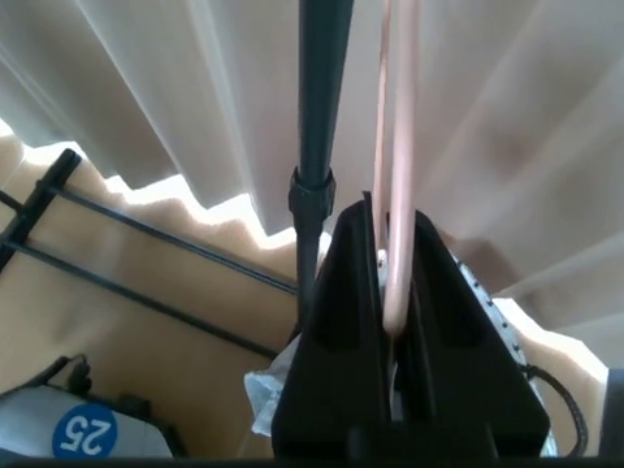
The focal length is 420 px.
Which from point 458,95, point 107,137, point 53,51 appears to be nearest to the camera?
point 458,95

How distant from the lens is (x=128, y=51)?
1.805ft

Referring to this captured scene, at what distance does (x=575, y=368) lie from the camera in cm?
98.7

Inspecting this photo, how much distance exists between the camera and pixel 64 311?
98.5 cm

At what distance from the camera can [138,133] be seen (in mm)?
830

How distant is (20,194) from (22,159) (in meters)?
0.088

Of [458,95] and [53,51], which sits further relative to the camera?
[53,51]

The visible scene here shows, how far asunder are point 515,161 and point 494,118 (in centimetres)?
10.0

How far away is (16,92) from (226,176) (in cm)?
38.9

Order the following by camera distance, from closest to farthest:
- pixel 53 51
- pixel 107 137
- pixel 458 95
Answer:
pixel 458 95 < pixel 53 51 < pixel 107 137

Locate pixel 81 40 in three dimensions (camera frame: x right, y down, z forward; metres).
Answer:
(-0.307, -0.258, 0.594)

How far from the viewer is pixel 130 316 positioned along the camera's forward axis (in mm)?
984

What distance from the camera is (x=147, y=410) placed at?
92.4cm

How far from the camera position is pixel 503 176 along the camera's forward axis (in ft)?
1.935

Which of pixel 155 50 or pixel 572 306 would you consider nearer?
pixel 155 50

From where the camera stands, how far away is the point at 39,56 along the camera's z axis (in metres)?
0.624

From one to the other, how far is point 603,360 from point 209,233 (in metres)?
1.018

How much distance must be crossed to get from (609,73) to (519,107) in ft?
0.309

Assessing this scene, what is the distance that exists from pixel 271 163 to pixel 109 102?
28.0 cm

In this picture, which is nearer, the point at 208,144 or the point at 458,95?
the point at 458,95

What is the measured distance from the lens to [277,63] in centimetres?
53.1

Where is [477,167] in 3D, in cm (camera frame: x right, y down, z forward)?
(23.9, -9.6, 59.0)

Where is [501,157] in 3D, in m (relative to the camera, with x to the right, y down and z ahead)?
(0.261, -0.105, 0.563)
